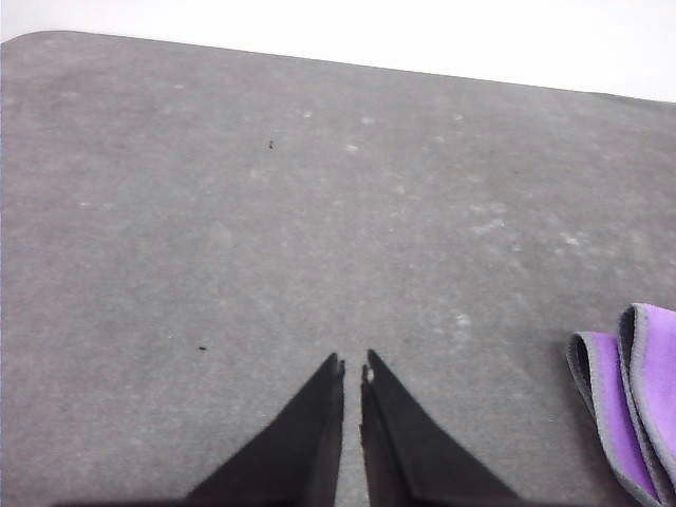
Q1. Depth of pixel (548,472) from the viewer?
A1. 22.3 centimetres

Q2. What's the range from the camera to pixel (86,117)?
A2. 45.5 centimetres

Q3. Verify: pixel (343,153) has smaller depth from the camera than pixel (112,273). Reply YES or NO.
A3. NO

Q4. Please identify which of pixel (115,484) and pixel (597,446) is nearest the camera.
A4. pixel (115,484)

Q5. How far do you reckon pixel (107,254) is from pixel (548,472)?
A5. 27.9 centimetres

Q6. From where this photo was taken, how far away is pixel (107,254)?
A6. 30.6 centimetres

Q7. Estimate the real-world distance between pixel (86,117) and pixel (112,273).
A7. 23.8 centimetres

